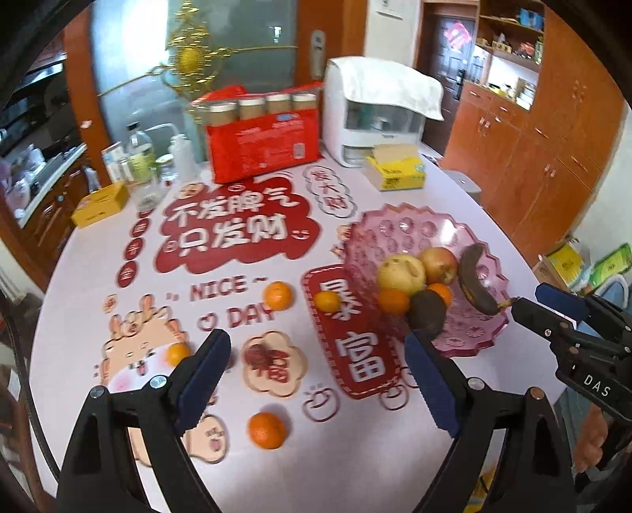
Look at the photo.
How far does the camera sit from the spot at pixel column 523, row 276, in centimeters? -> Around 39.5 cm.
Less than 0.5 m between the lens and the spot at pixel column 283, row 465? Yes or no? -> Yes.
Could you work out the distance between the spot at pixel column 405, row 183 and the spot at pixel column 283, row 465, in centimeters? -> Around 59.2 cm.
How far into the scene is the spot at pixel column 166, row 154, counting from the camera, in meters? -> Around 0.527 m.
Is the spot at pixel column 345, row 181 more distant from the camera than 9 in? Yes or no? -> Yes.
